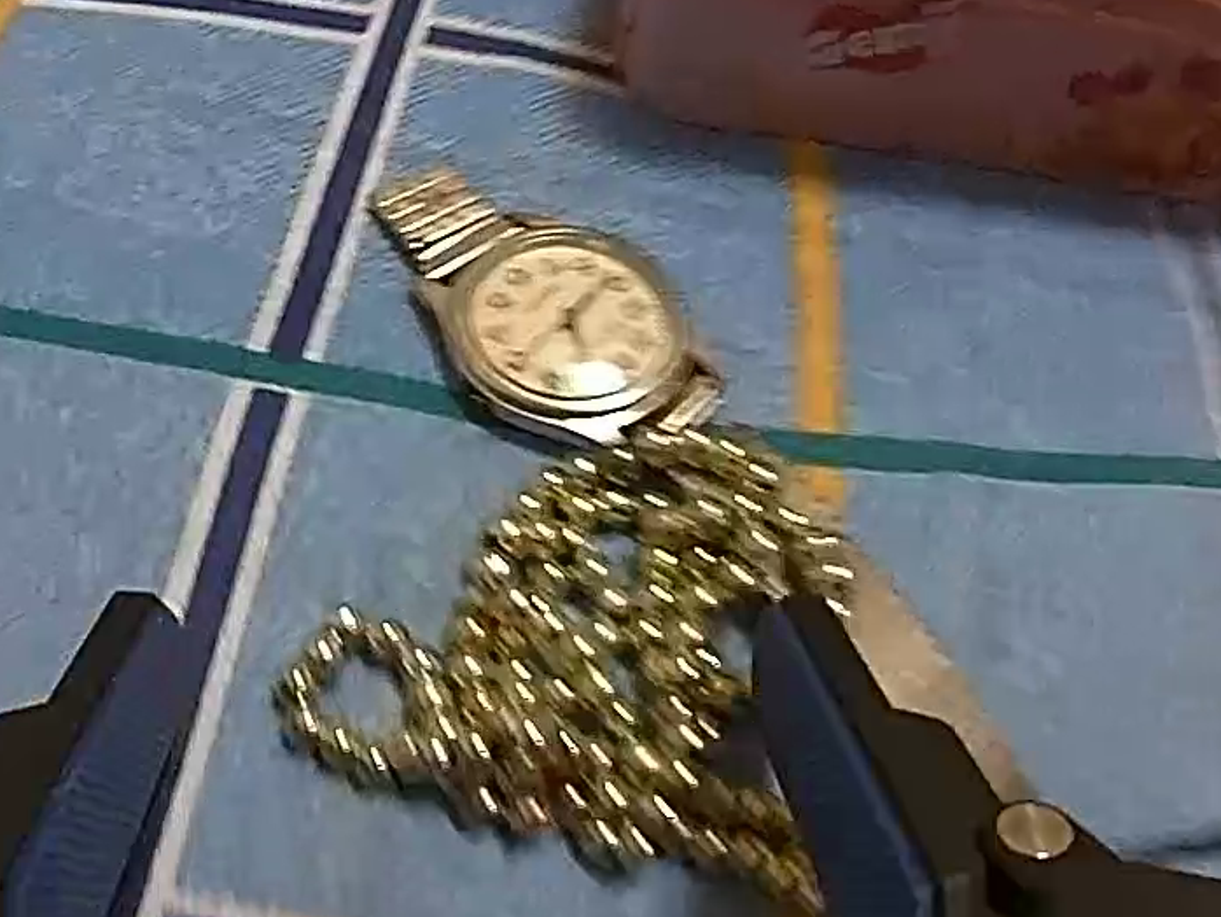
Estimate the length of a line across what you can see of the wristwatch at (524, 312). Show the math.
Actual span ≈ 3.4 cm
Opposite edges: (441, 354), (644, 254)
Span in the image = sqrt((644 - 441)^2 + (354 - 254)^2) = 226 px
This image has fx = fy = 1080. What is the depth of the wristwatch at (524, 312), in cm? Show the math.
Depth = focal length * actual span / span in the image = 1080 * 3.4 / 226 = 16.2 cm
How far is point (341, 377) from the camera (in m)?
0.152
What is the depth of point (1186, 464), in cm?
14.3
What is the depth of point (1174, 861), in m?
0.108
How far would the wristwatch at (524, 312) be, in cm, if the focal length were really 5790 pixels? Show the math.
Depth = focal length * actual span / span in the image = 5790 * 3.4 / 226 = 87.1 cm
